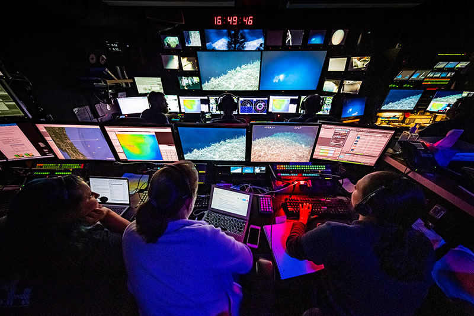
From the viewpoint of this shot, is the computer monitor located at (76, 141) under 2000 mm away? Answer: yes
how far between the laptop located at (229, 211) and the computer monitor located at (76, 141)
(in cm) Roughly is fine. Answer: 114 cm
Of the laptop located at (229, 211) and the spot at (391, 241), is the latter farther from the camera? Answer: no
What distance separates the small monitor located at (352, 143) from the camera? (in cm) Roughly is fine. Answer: 125 cm
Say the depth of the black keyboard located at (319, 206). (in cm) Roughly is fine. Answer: 116 cm
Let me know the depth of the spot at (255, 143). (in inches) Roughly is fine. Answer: 49 in
